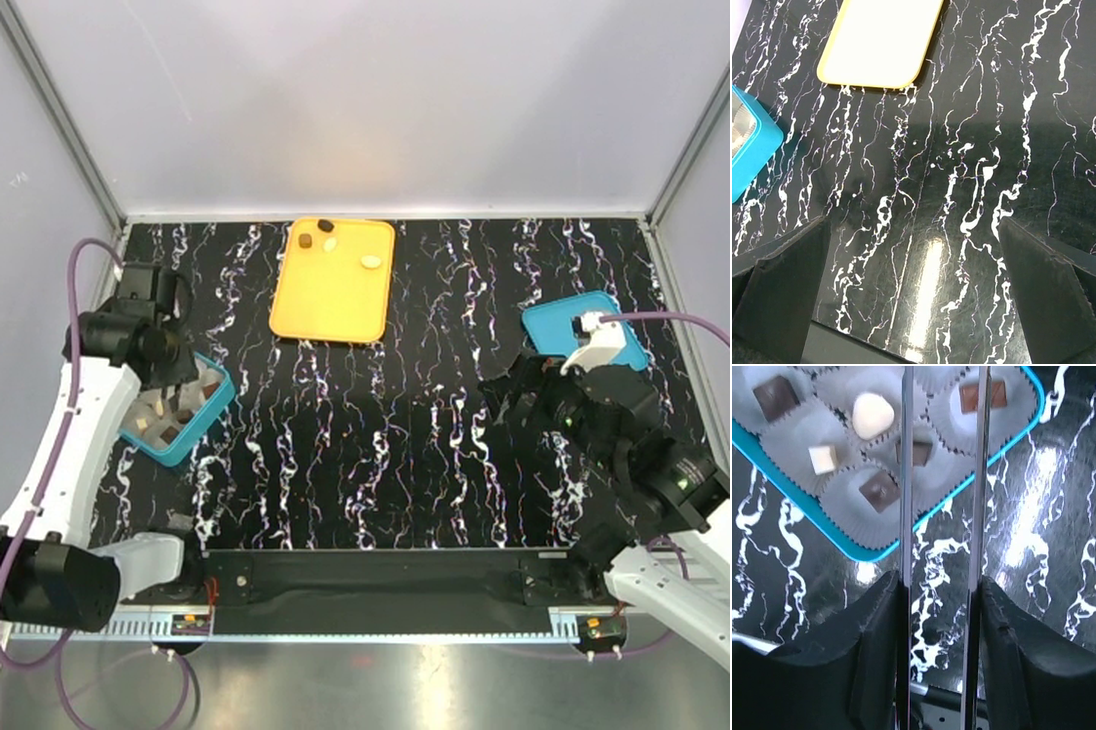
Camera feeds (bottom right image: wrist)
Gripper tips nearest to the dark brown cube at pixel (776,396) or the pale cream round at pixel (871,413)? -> The pale cream round
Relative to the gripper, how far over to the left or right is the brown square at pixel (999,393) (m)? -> 0.040m right
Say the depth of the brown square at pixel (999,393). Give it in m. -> Approx. 0.283m
